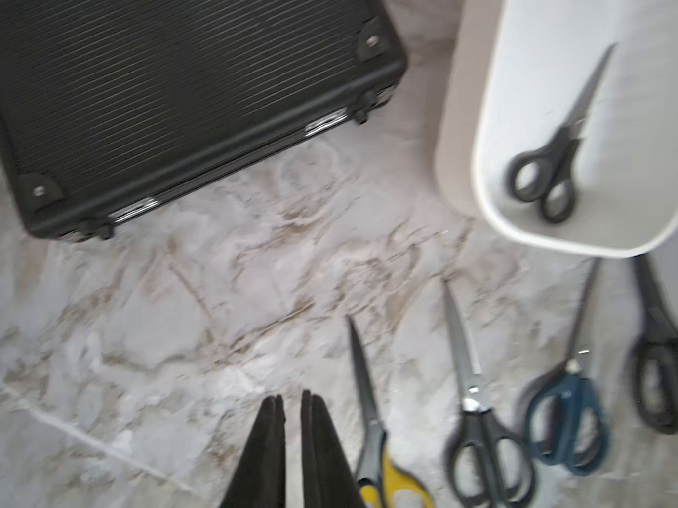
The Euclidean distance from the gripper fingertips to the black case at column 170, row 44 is 229 mm.
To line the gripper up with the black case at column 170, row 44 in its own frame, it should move 86 mm left and 86 mm up.
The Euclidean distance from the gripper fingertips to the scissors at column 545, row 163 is 287 mm.
